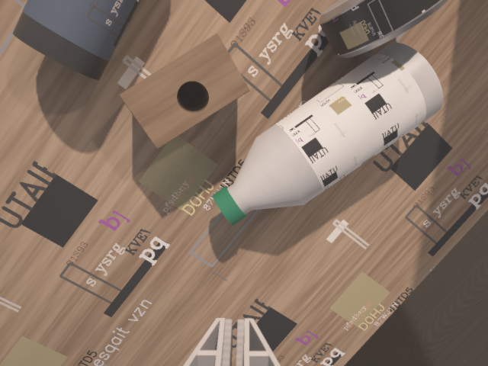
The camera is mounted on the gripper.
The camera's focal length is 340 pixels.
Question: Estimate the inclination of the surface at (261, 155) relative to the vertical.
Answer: approximately 29°

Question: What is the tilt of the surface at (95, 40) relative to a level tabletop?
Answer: approximately 46°

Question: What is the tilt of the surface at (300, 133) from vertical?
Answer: approximately 45°

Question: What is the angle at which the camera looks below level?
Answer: approximately 71°

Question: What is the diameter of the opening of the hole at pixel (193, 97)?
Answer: approximately 0.8 in

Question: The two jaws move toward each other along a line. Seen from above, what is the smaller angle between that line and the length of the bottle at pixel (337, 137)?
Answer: approximately 34°

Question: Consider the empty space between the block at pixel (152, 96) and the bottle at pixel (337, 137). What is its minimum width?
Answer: approximately 1.4 in

